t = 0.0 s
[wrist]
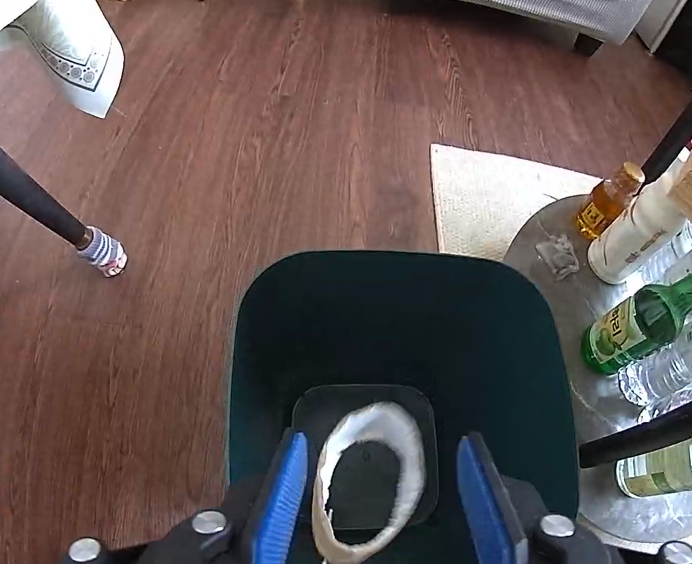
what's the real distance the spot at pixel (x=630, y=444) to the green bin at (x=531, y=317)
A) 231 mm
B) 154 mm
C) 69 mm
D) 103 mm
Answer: B
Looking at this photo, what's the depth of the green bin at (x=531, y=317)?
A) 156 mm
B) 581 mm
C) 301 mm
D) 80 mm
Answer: C
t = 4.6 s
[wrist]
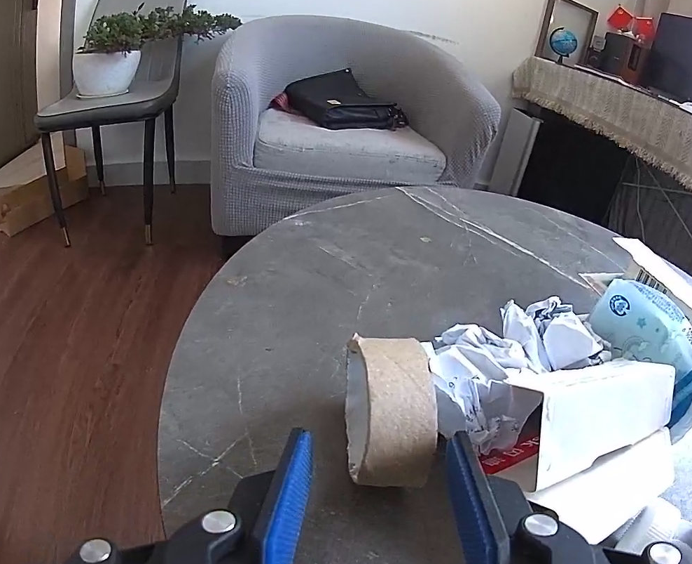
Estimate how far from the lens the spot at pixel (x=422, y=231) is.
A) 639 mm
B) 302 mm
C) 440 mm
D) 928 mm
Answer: B
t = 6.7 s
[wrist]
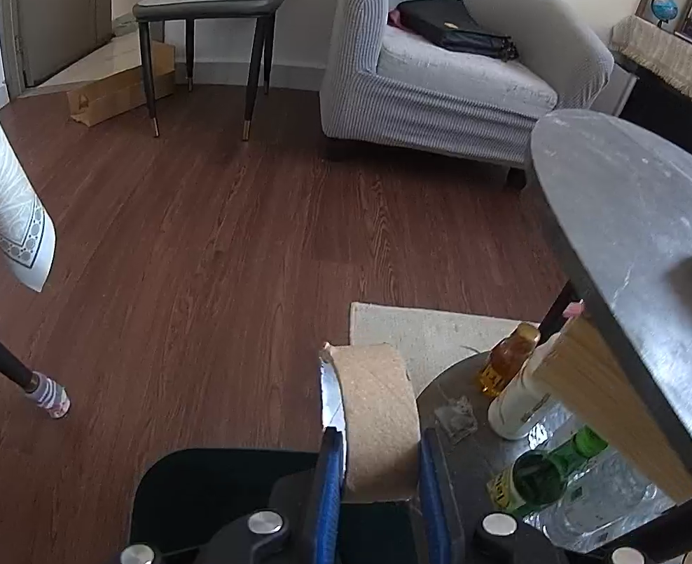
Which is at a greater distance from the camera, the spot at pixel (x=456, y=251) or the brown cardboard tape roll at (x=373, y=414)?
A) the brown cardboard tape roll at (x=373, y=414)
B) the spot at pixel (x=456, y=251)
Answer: B
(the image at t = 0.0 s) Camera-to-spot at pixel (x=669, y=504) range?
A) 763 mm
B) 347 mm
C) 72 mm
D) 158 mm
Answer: B
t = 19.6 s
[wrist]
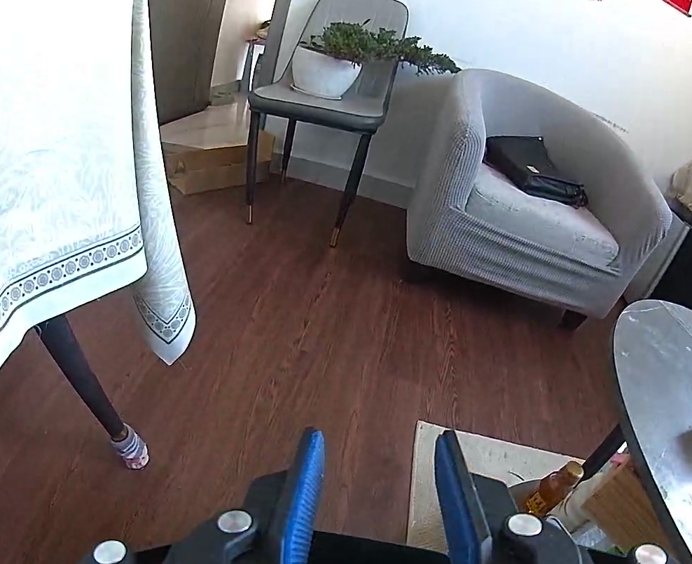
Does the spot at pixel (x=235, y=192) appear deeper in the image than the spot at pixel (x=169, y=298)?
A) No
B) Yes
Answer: B
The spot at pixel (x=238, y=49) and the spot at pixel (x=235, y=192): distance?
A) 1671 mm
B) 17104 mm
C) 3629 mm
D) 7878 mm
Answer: A
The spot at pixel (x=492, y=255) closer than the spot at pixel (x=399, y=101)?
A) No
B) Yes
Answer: B
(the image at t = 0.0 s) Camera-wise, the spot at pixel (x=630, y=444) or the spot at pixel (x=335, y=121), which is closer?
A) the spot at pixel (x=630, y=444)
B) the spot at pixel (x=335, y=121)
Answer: A
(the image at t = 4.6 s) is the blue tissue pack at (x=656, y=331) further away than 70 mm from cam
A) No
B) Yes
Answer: B
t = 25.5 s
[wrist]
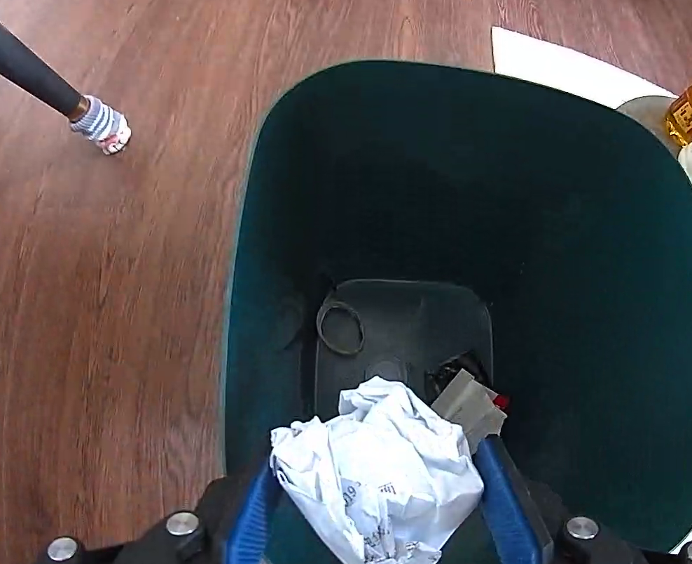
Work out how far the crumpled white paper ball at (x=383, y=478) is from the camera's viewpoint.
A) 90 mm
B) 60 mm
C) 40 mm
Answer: A
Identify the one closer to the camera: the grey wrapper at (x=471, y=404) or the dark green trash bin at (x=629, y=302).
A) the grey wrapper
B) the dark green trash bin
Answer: B
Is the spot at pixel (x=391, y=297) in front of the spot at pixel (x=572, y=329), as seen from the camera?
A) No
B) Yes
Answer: A
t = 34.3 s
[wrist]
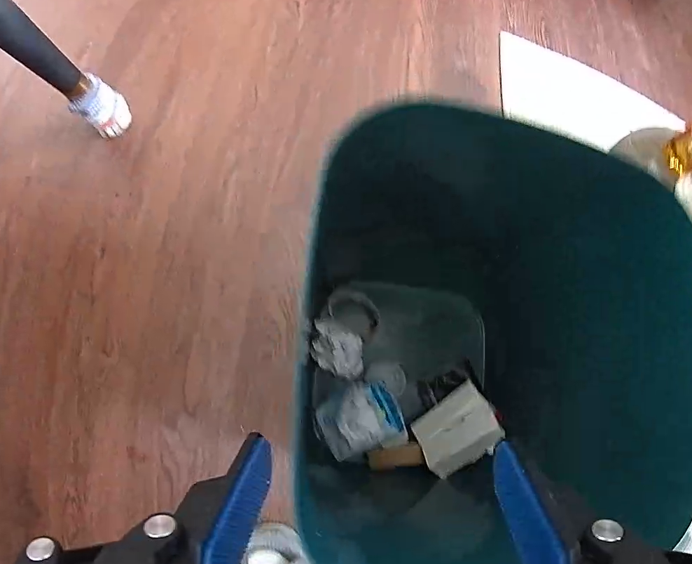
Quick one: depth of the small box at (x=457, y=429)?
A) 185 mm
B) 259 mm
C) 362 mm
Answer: C
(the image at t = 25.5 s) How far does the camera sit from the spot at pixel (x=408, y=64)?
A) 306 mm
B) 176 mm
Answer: B
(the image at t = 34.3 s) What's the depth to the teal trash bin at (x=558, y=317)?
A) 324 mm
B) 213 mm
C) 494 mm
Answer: A
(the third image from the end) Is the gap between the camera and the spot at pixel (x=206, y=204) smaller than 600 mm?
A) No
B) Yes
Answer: A
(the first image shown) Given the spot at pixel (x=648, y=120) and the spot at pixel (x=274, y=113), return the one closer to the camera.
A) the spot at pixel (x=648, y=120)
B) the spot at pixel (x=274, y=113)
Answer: B
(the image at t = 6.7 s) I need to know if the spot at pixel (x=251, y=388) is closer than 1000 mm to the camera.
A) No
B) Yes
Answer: B
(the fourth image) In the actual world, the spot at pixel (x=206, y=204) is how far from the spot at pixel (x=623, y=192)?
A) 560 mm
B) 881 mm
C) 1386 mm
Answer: C
